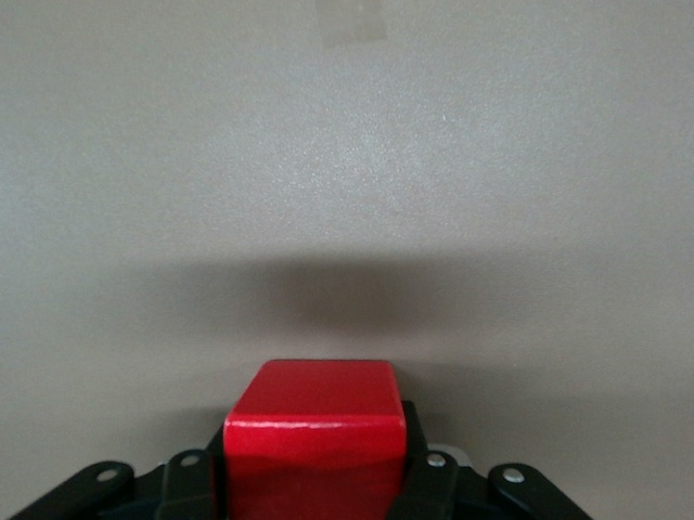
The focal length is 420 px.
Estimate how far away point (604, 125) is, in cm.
14.6
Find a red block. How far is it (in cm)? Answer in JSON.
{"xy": [315, 432], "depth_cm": 11.2}
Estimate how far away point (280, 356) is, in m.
0.16
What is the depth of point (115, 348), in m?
0.16
